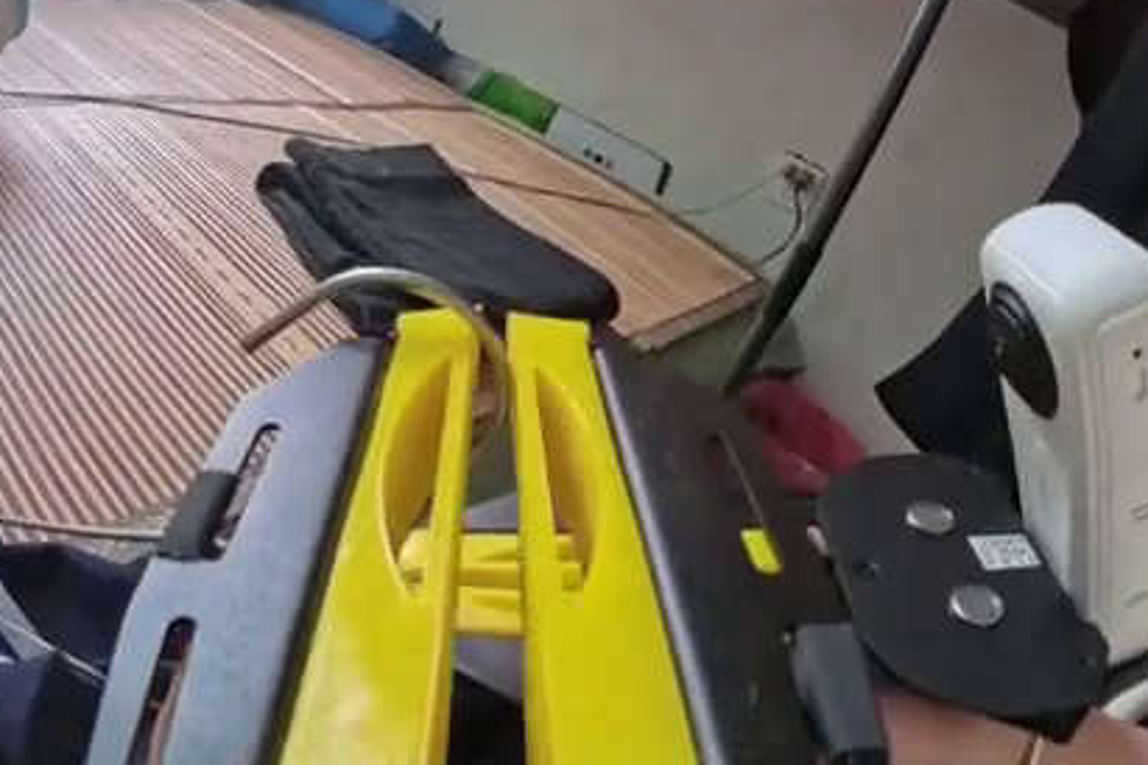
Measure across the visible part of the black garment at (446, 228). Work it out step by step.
Physical size: about 45.7 cm
Edge pixels: (259, 188), (568, 254)
Apparent size = sqrt((568 - 259)^2 + (254 - 188)^2) = 316 px
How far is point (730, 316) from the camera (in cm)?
142.6
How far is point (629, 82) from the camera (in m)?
2.051
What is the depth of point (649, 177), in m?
2.037
